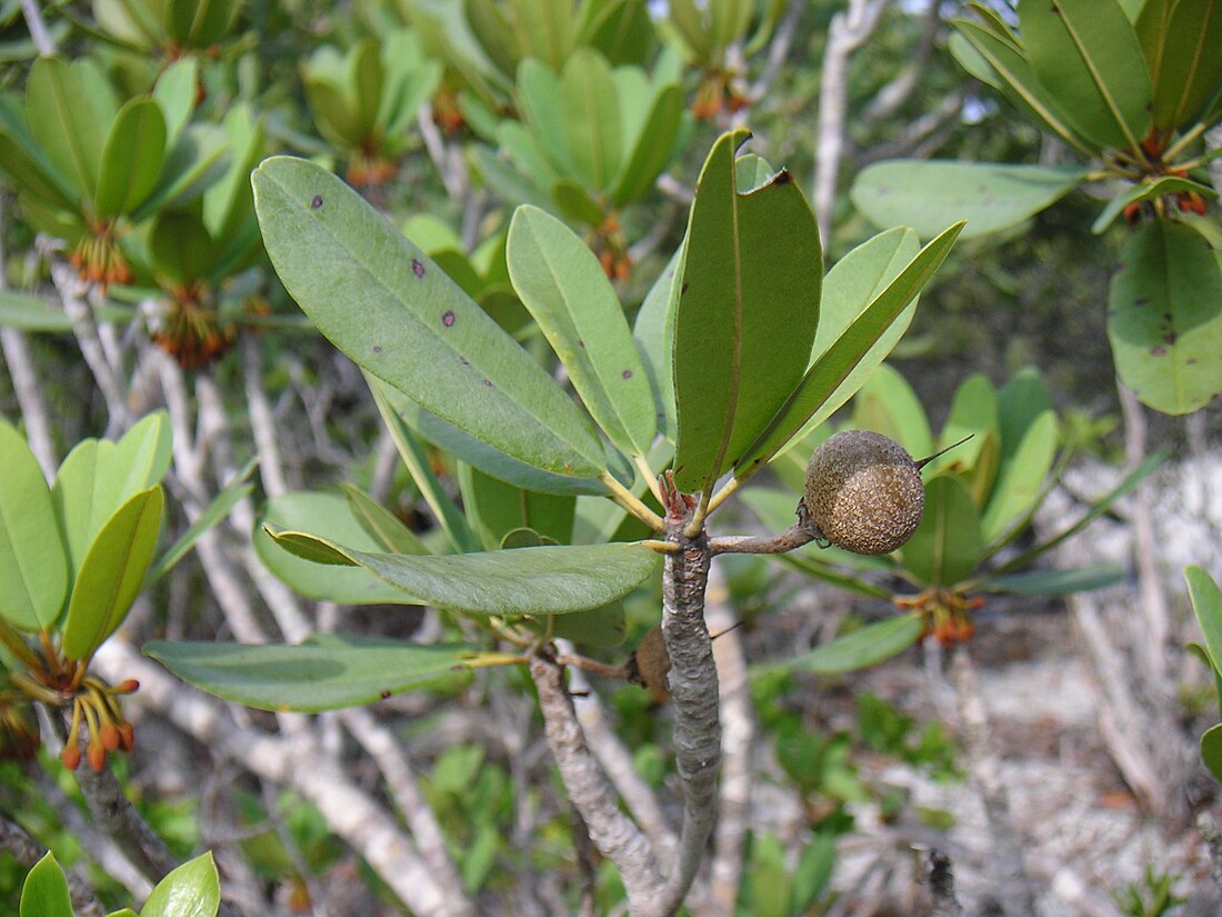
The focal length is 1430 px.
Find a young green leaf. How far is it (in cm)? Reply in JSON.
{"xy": [506, 576], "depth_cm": 33.9}
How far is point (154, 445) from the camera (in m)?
0.484
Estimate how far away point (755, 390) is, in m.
0.359
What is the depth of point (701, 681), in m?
0.387
